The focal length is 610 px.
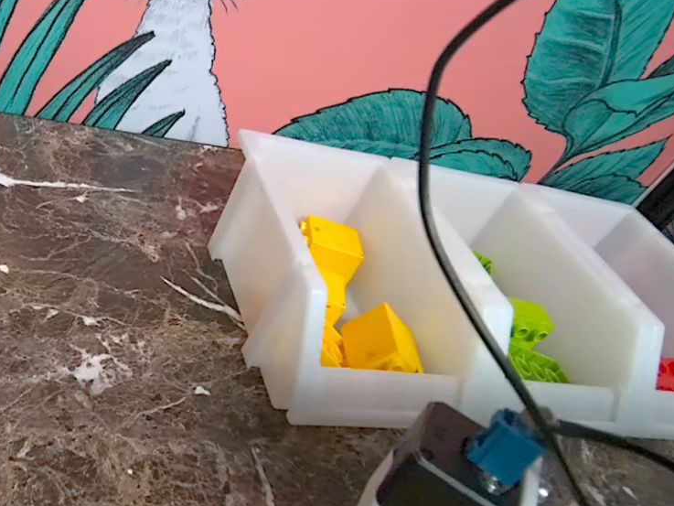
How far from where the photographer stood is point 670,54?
80.5 centimetres

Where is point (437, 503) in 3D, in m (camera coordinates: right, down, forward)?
(0.027, 0.069, 0.195)

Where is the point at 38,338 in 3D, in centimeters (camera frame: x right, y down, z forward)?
(-16.0, 4.3, 30.5)

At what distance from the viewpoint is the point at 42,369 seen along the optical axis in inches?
11.51

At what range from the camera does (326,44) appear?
594 mm

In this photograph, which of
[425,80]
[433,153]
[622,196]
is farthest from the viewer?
[622,196]

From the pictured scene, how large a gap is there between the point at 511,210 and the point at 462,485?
373 mm

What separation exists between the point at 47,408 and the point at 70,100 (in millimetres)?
309

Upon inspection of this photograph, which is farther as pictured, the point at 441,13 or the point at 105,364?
the point at 441,13

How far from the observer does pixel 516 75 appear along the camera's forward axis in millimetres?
727

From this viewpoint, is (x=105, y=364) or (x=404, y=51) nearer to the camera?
(x=105, y=364)

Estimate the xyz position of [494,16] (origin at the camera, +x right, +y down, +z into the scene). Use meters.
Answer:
(0.127, -0.200, 0.659)

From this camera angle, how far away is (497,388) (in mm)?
397

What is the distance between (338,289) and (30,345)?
19.8cm

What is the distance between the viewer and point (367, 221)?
0.476m

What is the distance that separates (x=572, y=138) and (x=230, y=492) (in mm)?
642

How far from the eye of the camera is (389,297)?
17.73 inches

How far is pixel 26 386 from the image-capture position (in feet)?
0.915

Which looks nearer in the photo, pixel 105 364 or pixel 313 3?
pixel 105 364

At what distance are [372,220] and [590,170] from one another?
0.485 metres

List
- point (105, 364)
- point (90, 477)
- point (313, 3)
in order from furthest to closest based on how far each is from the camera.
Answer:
1. point (313, 3)
2. point (105, 364)
3. point (90, 477)

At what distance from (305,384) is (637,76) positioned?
2.023 ft

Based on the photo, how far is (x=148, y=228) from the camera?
423 millimetres
